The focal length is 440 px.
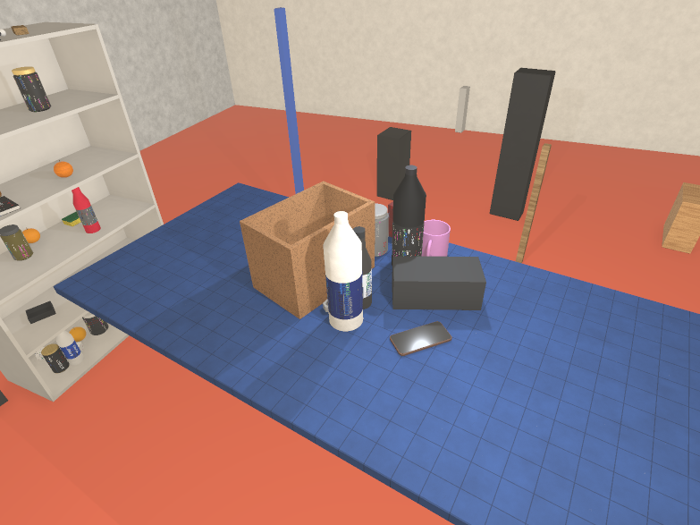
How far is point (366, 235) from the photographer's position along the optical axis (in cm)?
121.9

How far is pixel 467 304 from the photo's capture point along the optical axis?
1.136 m

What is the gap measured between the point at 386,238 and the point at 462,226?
1.606 metres

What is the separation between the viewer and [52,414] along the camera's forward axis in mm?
1765

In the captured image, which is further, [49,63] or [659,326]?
[49,63]

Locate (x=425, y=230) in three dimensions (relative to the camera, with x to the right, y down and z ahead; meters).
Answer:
(0.232, -0.100, 1.352)

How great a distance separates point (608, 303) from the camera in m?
1.151

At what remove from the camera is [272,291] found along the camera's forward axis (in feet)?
3.866

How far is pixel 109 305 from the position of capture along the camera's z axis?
1.211 meters

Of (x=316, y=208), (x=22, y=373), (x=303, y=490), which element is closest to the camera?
(x=316, y=208)

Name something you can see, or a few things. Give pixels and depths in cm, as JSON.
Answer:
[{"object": "bottle", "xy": [343, 275], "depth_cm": 99.5}, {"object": "mug", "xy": [435, 241], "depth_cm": 127.8}, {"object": "box", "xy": [437, 283], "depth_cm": 109.9}]

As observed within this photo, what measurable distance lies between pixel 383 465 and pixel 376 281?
0.548 m

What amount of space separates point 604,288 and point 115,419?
179.6 cm

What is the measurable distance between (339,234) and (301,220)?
34.4 centimetres

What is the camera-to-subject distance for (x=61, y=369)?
191.1 cm

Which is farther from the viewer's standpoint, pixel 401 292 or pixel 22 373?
pixel 22 373

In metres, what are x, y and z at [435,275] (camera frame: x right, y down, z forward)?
(0.219, 0.032, 1.117)

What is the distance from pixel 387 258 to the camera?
1344 mm
